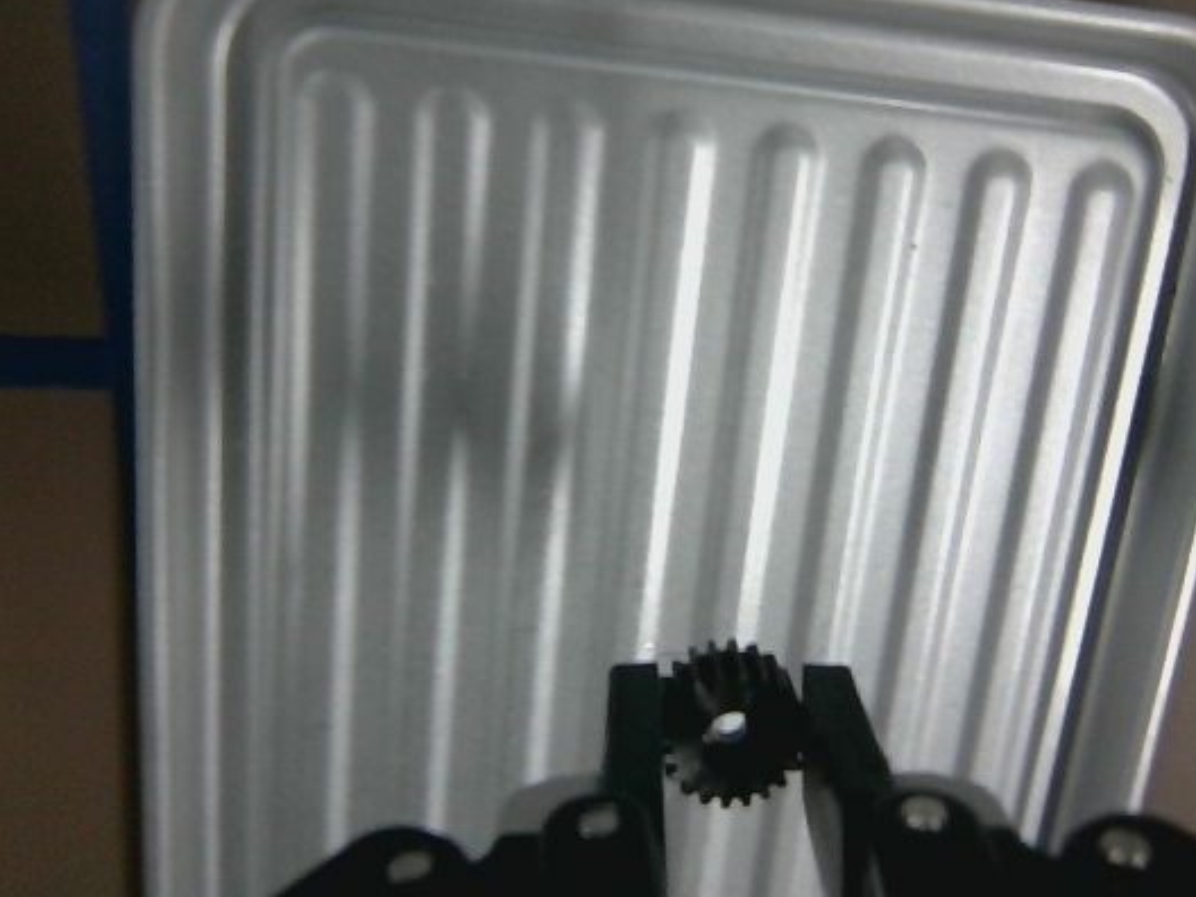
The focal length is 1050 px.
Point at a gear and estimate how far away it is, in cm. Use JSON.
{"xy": [730, 705], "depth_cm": 14.4}
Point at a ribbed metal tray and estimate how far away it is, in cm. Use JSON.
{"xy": [626, 297], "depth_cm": 20.8}
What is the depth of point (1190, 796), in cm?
24.8
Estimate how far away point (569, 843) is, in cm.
11.0
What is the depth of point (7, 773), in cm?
22.5
